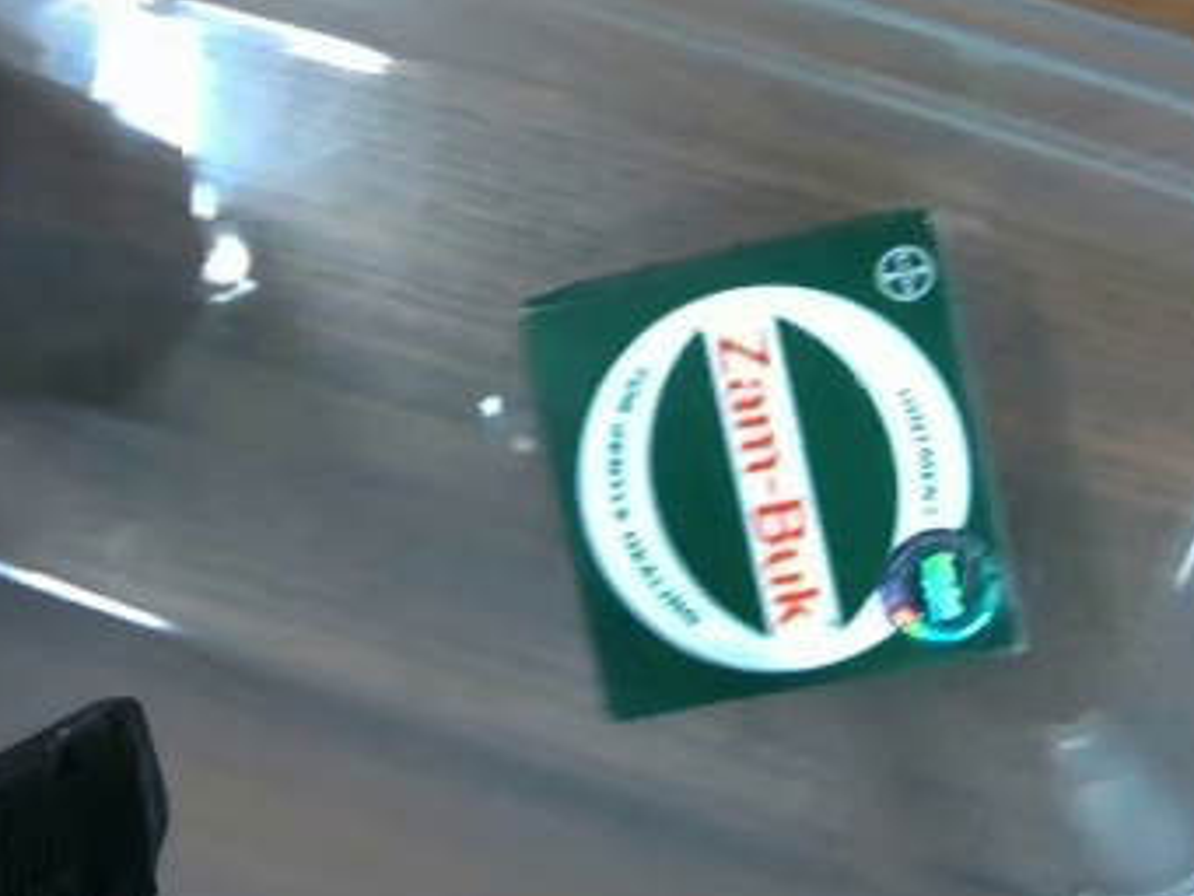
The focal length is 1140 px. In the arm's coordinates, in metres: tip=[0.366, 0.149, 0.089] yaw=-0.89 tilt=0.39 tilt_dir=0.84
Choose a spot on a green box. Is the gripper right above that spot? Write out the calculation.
Green box: pixel (779, 491)
Where the gripper would land: (764, 566)
Offset right in the image ≈ 0.001 m
Offset up in the image ≈ 0.011 m
Image right, in the arm's axes = (cos(yaw), sin(yaw)) = (cos(-0.89), sin(-0.89)) = (0.629, -0.777)
Image up, in the arm's axes = (-sin(yaw), cos(yaw)) = (0.777, 0.629)
Move = offset right × image right + offset up × image up = 0.001 × (0.629, -0.777) + 0.011 × (0.777, 0.629) = (0.009, 0.006) m
New position = tip + move = (0.366, 0.149) + (0.009, 0.006) = (0.375, 0.155) m
Distance to move = √(0.009² + 0.006²) = 0.011 m
Lined up (within 0.02 m)? 0.011 < 0.02, so yes
